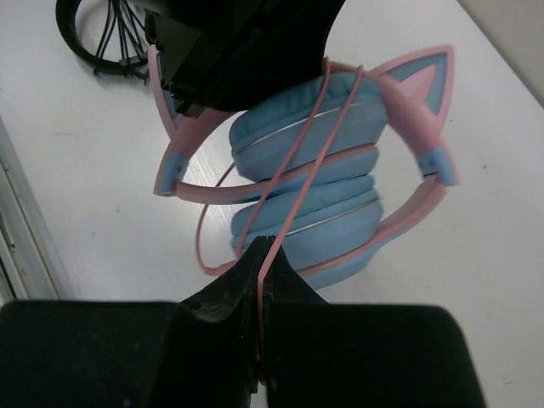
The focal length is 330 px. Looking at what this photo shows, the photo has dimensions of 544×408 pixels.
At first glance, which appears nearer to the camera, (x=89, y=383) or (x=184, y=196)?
(x=89, y=383)

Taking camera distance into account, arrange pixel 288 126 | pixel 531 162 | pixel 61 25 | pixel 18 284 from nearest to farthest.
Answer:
pixel 288 126, pixel 18 284, pixel 61 25, pixel 531 162

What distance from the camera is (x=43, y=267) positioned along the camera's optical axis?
39.3 centimetres

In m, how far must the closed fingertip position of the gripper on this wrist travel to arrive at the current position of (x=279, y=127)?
0.06

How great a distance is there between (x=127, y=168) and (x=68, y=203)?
8.2cm

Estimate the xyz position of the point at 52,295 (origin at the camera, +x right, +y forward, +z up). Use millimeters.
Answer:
(-267, 387, -110)

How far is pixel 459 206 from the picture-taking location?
45.3cm

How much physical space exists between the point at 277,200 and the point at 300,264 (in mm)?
33

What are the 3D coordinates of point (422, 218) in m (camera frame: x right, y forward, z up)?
(0.078, 0.182, -0.009)

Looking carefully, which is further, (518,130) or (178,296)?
(518,130)

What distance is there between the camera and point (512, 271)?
1.428 feet

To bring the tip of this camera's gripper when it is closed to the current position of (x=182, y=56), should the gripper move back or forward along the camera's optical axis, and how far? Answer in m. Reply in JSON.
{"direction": "back", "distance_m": 0.032}

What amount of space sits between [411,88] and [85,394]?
198 mm

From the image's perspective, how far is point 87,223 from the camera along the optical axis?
40.8cm

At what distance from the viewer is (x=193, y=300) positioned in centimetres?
7.8

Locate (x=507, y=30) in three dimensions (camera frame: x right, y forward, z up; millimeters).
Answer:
(347, 503, 261)

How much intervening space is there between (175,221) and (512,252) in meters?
0.45

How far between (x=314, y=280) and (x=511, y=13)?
1.823 ft

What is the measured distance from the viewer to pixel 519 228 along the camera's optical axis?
45.2 centimetres

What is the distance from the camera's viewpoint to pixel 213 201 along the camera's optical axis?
0.590ft

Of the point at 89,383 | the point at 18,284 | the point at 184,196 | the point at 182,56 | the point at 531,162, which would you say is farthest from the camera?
the point at 531,162

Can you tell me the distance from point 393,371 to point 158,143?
1.492 feet

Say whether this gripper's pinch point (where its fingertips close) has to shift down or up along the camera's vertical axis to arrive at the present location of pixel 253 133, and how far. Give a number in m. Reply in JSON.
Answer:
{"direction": "up", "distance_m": 0.053}

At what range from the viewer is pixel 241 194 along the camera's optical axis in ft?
0.57

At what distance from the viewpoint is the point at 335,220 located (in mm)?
159

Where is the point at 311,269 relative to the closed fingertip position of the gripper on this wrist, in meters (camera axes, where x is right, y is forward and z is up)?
(0.022, 0.015, -0.014)

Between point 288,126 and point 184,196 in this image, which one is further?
point 184,196
